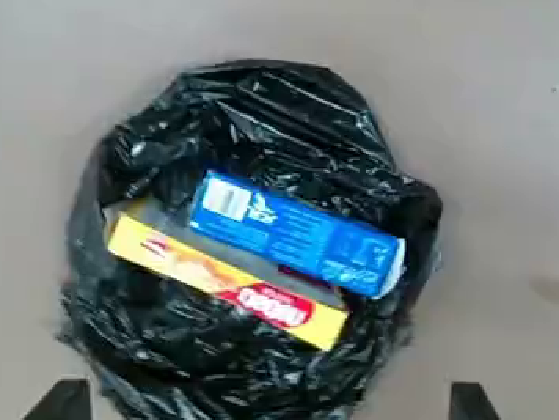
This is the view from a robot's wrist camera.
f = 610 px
Please report the distance between the lens and the blue pack at pixel (294, 228).
a) 51.6 cm b) 13.2 cm c) 26.1 cm
Answer: a
So how far away from us is the yellow-orange pack at pixel (225, 280) in this picture?
a) 33.3 cm b) 49.0 cm
Answer: b
distance camera the surface at (453, 35)
a) 26.7 cm b) 108.2 cm c) 53.7 cm
Answer: c
Where along the depth axis is the surface at (105, 21), counting from the camera?
a) 119.4 cm b) 54.2 cm c) 36.5 cm d) 80.5 cm
Answer: b
Guess how far the surface at (121, 99) is from the lens.
a) 12.3 cm b) 55.8 cm c) 26.2 cm d) 118.9 cm
Answer: b
What's the depth of the surface at (93, 27) in this frame?
a) 125.6 cm b) 35.8 cm c) 54.4 cm d) 82.6 cm
Answer: c
what's the real distance the yellow-orange pack at pixel (225, 280) to the blue pack at pixel (294, 228)
a) 12.2 cm b) 20.1 cm c) 7.3 cm d) 33.3 cm
Answer: c
